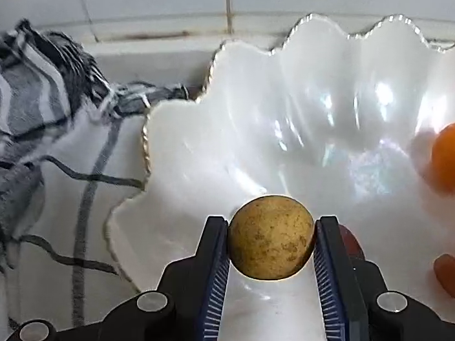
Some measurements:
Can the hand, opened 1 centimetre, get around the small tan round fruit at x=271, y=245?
no
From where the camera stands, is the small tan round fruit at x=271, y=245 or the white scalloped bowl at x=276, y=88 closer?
the small tan round fruit
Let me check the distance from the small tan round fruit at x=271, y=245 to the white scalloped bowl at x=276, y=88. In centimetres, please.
14.4 centimetres
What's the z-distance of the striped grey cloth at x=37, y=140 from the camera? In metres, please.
0.233 metres
